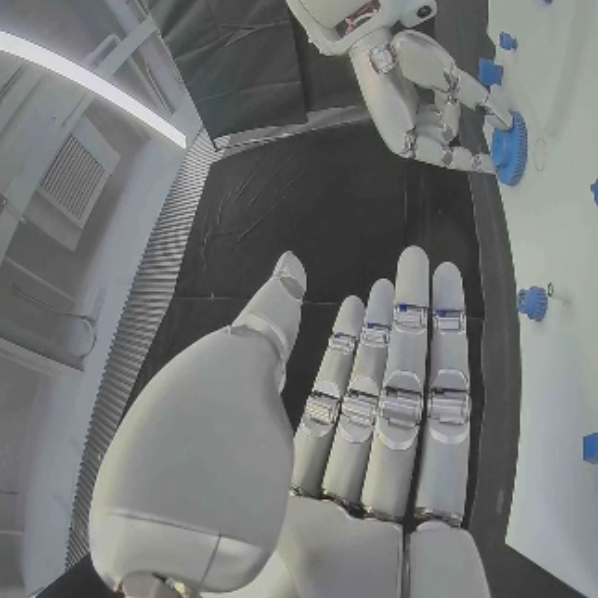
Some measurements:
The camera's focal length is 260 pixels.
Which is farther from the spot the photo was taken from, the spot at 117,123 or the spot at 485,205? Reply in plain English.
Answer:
Comparing how far the spot at 117,123 and the spot at 485,205 are from the camera, the farther is the spot at 117,123.
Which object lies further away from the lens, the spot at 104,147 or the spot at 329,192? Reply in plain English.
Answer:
Of the pair the spot at 104,147 and the spot at 329,192, the one farther out is the spot at 104,147.
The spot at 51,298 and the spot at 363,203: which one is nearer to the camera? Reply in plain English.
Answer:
Of the spot at 51,298 and the spot at 363,203, nearest the camera position is the spot at 363,203.
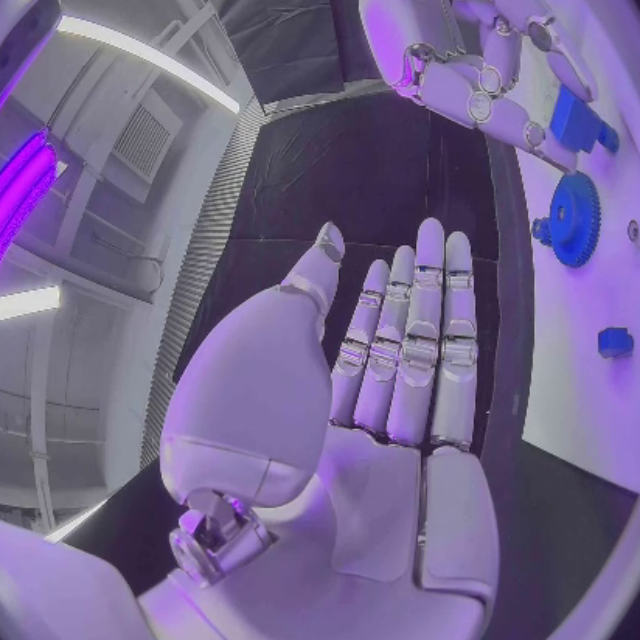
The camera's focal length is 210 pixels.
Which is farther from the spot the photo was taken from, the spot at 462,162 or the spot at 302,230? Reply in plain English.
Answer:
Comparing how far the spot at 462,162 and the spot at 302,230 are from the camera, the farther is the spot at 302,230.
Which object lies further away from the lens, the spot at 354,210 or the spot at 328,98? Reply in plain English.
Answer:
Of the pair the spot at 354,210 and the spot at 328,98, the one farther out is the spot at 328,98.
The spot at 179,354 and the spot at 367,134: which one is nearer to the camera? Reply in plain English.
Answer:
Of the spot at 179,354 and the spot at 367,134, nearest the camera position is the spot at 367,134.
